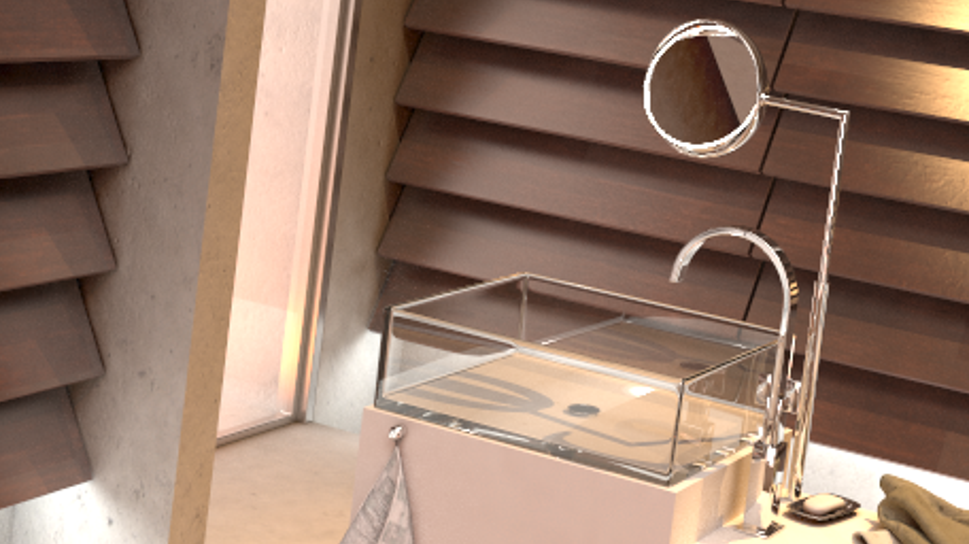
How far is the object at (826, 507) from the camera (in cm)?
236.3
